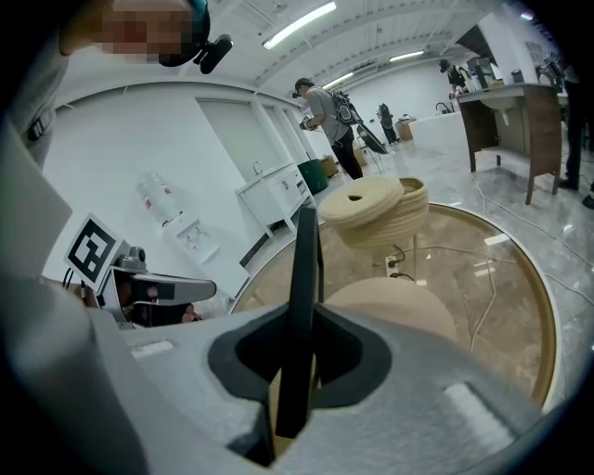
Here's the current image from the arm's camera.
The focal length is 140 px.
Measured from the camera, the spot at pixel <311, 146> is 4.20 meters away.
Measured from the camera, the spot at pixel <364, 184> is 0.30 meters away.
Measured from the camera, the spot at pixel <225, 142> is 1.83 meters away.
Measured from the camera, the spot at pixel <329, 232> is 0.47 meters away.
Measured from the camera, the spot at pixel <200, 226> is 1.07 meters away.
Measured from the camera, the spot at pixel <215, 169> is 1.54 meters away.
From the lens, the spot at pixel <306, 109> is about 4.22 meters away.
